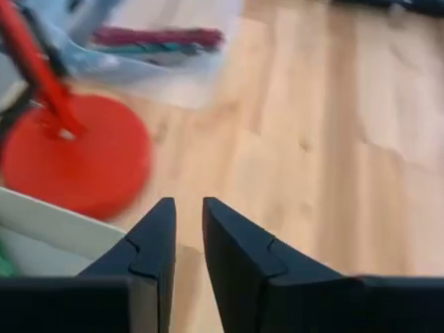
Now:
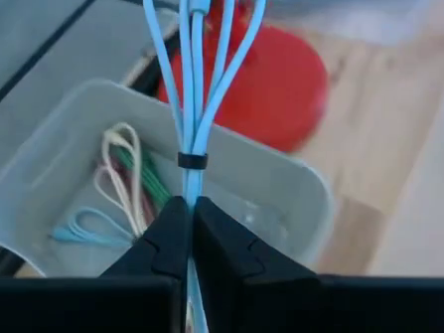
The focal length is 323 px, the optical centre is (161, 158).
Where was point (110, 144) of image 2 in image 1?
out of view
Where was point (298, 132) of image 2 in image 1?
[131, 192]
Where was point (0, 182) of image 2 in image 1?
out of view
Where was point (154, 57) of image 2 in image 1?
out of view
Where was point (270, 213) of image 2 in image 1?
hidden
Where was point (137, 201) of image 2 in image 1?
out of view
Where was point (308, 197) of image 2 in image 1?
hidden
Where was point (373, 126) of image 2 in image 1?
[190, 178]
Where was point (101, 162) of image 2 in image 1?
out of view
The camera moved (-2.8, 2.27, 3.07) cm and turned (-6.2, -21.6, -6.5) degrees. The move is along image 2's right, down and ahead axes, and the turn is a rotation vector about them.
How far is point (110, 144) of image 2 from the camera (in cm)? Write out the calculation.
Same point in image 1: out of view, so can't triangulate
Depth: about 29.2 cm
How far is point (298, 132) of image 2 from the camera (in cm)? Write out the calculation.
Same point in image 1: (131, 192)
Lens distortion: small
Corrected for the turn = (131, 192) rotated by (6.2, 21.6, 6.5) degrees = (253, 161)
Parallax in x = 253 - 298 = -45 px
Pixels from centre = 253 - 161 = 92 px
Depth = (focal length * move right - pixels from centre * move ahead) / parallax = (323 * (-2.8) - 92 * 3.07) / (-45) = (-904.4 - 282.44) / (-45) = -1186.84 / (-45) = 26.4 cm
